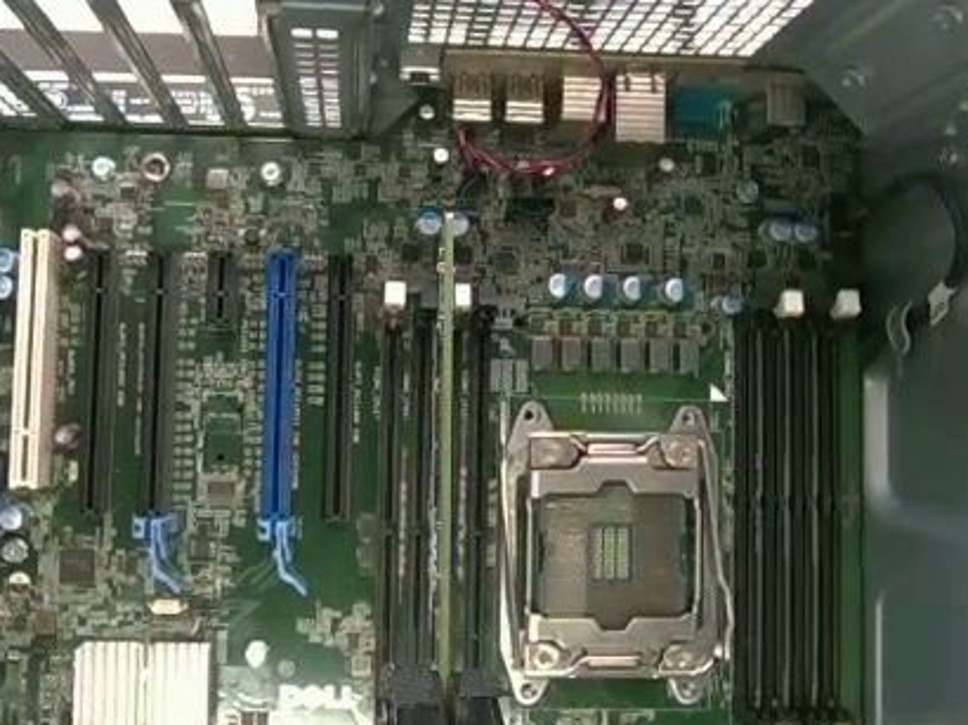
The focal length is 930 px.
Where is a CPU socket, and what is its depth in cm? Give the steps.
Location: (612, 563)
Opposite edges: (612, 434), (616, 677)
Apparent size = √((616 - 612)² + (677 - 434)²) = 243 px
Physical size ≈ 8.3 cm
Distance from the camera = focal length · physical size / apparent size = 930 · 8.3 / 243 = 31.8 cm
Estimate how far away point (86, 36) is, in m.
0.24
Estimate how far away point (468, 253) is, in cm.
32.7
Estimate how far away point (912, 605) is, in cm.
30.1
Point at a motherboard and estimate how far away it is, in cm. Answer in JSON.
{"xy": [312, 416], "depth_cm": 32.1}
